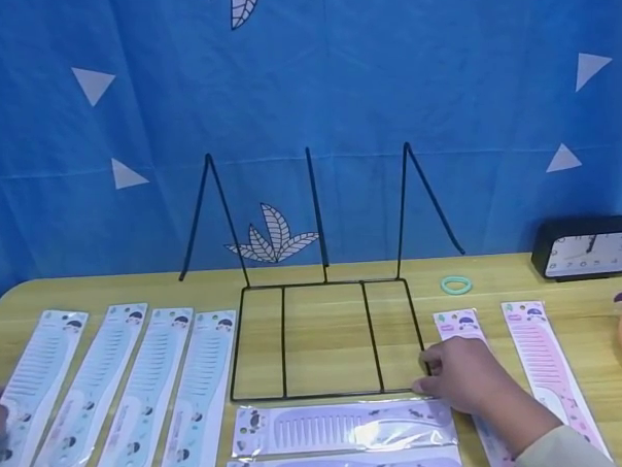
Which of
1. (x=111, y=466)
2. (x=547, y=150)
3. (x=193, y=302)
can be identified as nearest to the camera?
(x=111, y=466)

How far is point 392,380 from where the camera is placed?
0.650 m

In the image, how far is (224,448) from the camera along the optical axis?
59.2 cm

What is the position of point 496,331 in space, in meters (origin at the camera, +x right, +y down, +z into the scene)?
(0.263, 0.154, 0.701)

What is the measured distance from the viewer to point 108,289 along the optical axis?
82.4 centimetres

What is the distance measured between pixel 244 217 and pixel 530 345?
0.457m

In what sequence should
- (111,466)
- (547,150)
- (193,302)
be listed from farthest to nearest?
(193,302)
(547,150)
(111,466)

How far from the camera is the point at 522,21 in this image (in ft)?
1.859

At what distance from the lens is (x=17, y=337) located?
0.741 metres

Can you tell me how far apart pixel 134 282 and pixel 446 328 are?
497 mm

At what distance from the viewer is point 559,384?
62.6 centimetres

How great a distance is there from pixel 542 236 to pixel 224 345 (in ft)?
1.672

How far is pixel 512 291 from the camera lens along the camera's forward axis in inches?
29.69

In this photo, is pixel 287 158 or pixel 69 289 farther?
pixel 69 289

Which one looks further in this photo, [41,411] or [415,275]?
[415,275]

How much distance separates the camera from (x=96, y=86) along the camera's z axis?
634mm

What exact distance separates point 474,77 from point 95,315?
2.160 ft

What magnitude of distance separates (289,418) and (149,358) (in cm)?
21.7

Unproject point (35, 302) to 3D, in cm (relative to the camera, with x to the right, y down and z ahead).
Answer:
(-41.8, 11.5, 79.7)

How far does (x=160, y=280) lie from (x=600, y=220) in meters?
0.703

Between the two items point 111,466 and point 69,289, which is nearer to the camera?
point 111,466

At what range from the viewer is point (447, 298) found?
29.68 inches

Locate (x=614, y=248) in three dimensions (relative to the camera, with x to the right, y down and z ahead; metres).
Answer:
(0.467, 0.027, 0.742)
